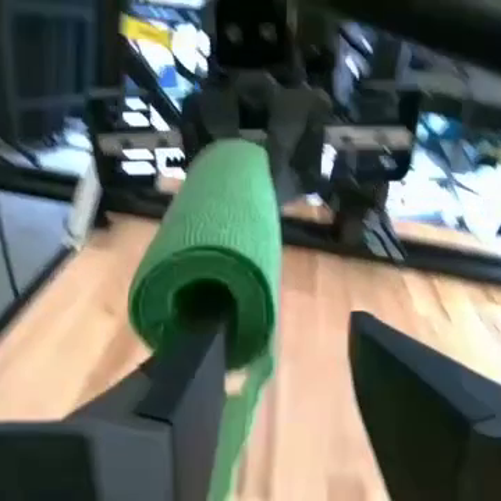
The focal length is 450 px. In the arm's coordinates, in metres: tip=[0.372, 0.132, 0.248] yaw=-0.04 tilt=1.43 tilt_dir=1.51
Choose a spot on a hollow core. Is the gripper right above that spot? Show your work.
Hollow core: pixel (199, 301)
Spot straight below the gripper: below the image
Offset right in the image ~ -0.023 m
Offset up in the image ~ 0.002 m
Image right, in the arm's axes = (cos(yaw), sin(yaw)) = (cos(-0.04), sin(-0.04)) = (0.999, -0.040)
Image up, in the arm's axes = (-sin(yaw), cos(yaw)) = (0.040, 0.999)
Move = offset right * image right + offset up * image up = -0.023 * (0.999, -0.040) + 0.002 * (0.040, 0.999) = (-0.023, 0.003) m
New position = tip + move = (0.372, 0.132) + (-0.023, 0.003) = (0.349, 0.135) m
Distance to move = sqrt((-0.023)**2 + 0.003**2) = 0.023 m
Lined up (within 0.02 m)? 0.023 >= 0.02, so no
